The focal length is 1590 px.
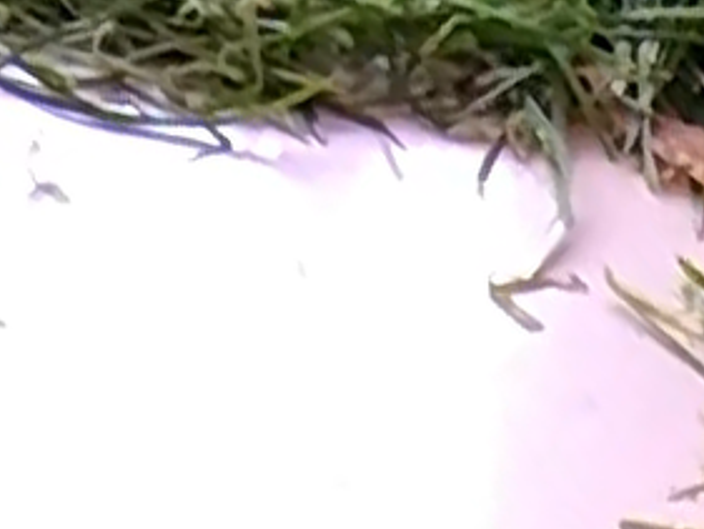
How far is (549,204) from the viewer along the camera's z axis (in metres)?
0.681

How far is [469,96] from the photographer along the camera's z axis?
0.770 m

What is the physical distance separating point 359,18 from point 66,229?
19.2 centimetres

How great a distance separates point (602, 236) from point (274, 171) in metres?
0.151

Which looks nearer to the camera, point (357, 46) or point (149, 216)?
point (149, 216)

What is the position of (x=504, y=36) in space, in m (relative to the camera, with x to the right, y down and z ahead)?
(0.076, -0.113, 0.783)

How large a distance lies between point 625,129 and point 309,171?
0.482ft

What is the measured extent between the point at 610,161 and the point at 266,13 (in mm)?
186

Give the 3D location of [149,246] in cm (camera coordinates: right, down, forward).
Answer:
(-8.6, -0.8, 68.1)

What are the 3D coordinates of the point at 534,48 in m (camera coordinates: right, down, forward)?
(0.089, -0.104, 0.766)

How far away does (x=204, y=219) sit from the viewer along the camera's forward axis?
68.4 centimetres

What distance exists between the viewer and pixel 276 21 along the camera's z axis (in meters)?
0.762

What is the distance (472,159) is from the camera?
0.721 m

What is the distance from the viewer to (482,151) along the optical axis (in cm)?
72.6

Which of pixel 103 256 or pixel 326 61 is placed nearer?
pixel 103 256

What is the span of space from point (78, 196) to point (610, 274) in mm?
223

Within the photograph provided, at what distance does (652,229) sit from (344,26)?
0.203 metres

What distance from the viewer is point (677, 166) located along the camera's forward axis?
2.315 ft

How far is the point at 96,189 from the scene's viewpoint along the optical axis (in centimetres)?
67.1

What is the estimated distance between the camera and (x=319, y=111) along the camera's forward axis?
738 mm
